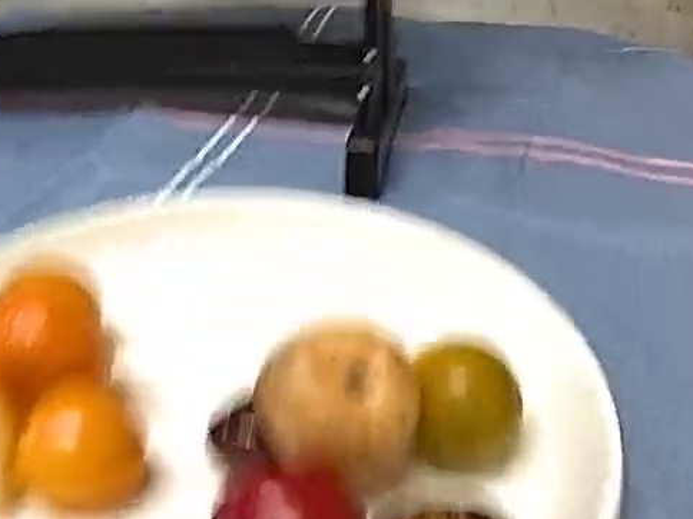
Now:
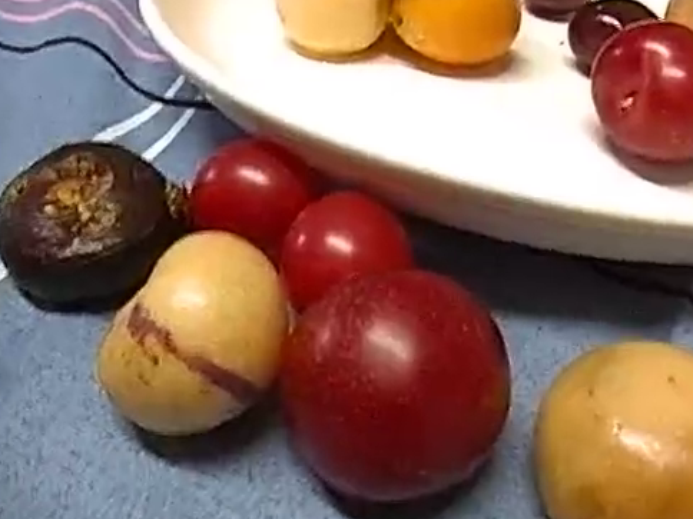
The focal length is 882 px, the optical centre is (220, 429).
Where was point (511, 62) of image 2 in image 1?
[154, 485]
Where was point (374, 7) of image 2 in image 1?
out of view
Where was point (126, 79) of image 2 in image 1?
out of view
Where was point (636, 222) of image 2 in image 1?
out of view
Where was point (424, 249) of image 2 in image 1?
out of view
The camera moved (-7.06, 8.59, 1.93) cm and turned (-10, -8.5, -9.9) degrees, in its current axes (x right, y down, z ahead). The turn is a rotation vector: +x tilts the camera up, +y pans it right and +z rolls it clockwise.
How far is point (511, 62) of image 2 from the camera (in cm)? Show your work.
Same point in image 1: (154, 485)
Lens distortion: too large to triangulate
Depth by eye ≈ 25.0 cm
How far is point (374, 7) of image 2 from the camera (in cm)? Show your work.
Same point in image 1: out of view, so can't triangulate
Depth by eye ≈ 23.9 cm
